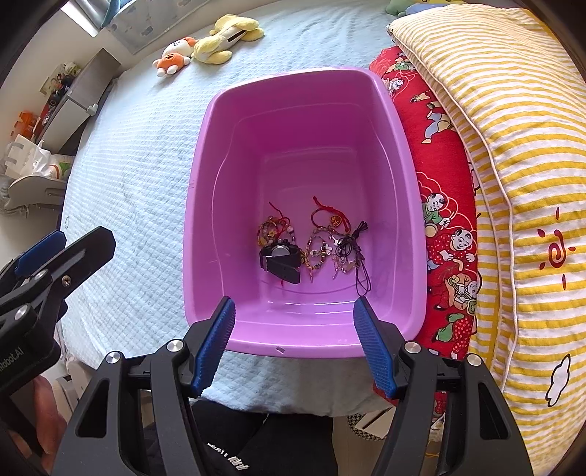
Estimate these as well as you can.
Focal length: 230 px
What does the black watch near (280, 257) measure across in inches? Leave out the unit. 2.8
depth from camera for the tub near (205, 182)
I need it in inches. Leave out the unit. 10.3
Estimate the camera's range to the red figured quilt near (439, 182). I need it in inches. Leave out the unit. 7.3
